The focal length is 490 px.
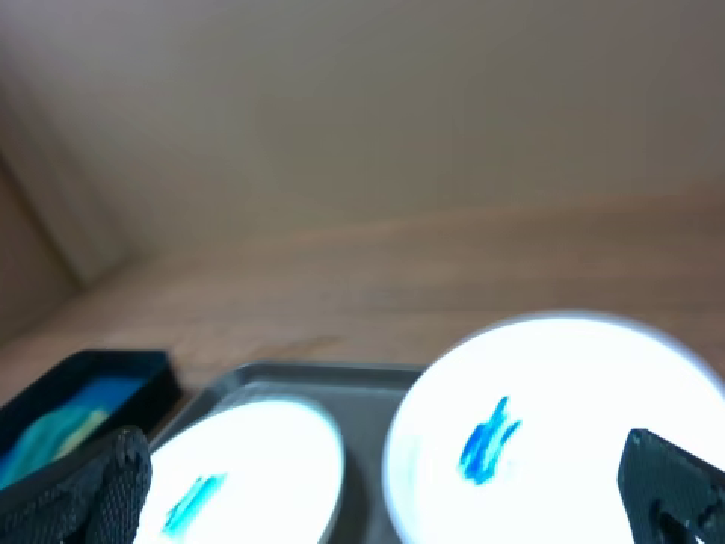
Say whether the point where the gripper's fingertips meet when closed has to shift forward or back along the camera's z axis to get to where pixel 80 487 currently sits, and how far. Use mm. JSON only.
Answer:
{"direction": "back", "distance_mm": 19}

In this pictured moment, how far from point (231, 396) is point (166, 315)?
27.4 centimetres

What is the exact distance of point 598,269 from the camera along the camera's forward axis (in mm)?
431

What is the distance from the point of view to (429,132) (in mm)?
610

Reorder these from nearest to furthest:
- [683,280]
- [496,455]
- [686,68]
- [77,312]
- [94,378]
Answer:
[496,455] → [683,280] → [686,68] → [94,378] → [77,312]

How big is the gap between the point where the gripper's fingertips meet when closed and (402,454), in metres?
0.217

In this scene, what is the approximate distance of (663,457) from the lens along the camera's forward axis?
3.10 inches

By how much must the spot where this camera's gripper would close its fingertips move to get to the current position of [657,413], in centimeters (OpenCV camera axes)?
(16.5, 4.6, 17.6)

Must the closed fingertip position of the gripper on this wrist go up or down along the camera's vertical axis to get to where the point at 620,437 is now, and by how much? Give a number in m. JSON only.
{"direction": "down", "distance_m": 0.060}

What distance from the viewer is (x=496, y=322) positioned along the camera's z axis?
414 mm

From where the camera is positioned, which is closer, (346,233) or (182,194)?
(346,233)

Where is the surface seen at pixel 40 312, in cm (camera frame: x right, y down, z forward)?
(-60.9, 7.6, 95.1)

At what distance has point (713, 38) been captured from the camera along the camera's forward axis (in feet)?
1.424

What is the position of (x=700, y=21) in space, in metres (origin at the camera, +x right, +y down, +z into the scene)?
(0.312, -0.231, 0.433)

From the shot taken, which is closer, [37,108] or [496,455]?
[496,455]

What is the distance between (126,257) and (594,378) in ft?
3.187

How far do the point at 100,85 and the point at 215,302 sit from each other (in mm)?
448

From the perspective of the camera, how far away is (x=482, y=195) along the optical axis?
2.051ft

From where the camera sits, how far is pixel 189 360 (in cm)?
54.2

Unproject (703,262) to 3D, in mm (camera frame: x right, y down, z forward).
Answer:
(282, -8, 390)

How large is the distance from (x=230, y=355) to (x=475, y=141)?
0.376 m

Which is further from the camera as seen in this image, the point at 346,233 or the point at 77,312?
the point at 77,312

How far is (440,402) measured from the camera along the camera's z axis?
32.7 centimetres

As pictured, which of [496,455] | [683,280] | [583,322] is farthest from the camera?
[683,280]

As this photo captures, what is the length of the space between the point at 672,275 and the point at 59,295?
1.043 metres

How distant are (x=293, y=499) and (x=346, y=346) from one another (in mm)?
164

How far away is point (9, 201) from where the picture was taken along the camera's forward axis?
92.6cm
